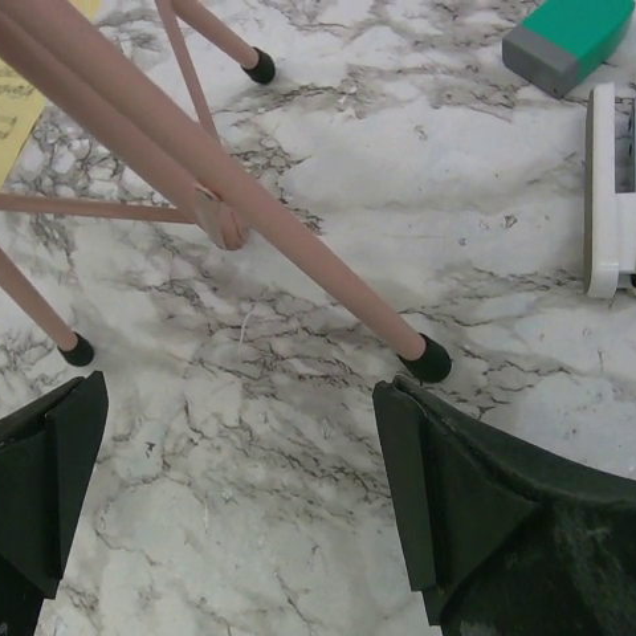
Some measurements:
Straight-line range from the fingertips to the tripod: 105 millimetres.
